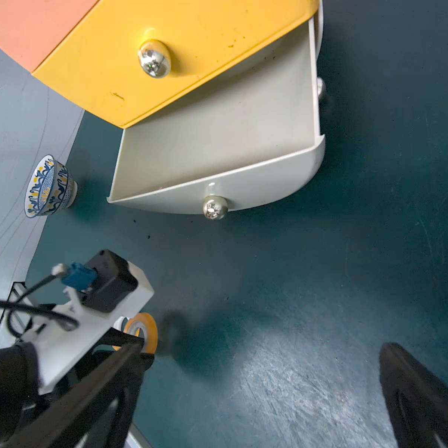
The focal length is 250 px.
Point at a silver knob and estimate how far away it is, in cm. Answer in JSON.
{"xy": [153, 55], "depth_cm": 17.9}
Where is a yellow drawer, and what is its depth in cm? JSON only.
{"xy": [210, 33], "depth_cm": 17.7}
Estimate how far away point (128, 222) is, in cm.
39.7
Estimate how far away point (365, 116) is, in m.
0.236
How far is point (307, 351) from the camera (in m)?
0.212
